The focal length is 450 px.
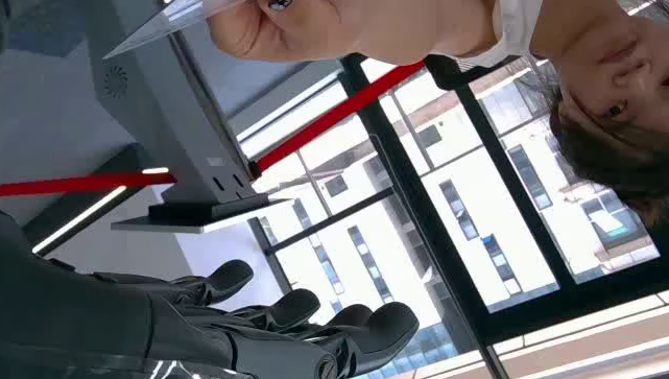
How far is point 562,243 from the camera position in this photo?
3241mm

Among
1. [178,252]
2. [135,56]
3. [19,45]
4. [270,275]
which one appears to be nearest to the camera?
[135,56]

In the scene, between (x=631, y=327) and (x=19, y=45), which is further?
(x=631, y=327)

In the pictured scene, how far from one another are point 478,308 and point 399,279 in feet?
2.193

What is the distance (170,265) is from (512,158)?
256.4 cm

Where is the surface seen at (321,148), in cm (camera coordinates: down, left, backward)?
(-36.0, 12.1, -404.0)

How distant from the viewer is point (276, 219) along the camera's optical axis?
4.197 meters

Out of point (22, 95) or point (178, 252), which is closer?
point (22, 95)

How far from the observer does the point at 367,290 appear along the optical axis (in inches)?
152.58

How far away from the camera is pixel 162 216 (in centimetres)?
119.1

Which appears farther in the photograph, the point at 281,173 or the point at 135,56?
the point at 281,173

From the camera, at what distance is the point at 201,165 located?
121.8cm

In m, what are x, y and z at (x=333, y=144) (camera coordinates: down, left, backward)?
(-0.392, 0.019, -4.000)

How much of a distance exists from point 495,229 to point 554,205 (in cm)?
42.3

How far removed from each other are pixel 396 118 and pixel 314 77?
29.10 inches

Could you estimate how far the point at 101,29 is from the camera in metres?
1.259

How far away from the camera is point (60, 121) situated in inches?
91.89

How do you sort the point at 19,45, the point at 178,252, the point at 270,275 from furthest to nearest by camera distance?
the point at 270,275 > the point at 178,252 > the point at 19,45

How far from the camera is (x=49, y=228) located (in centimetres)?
336.2

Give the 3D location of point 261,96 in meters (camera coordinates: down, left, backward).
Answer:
(-0.767, 0.611, -3.711)

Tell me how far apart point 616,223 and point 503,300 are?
2.920 feet

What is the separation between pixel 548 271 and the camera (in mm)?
3281

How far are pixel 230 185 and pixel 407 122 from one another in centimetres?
265.0
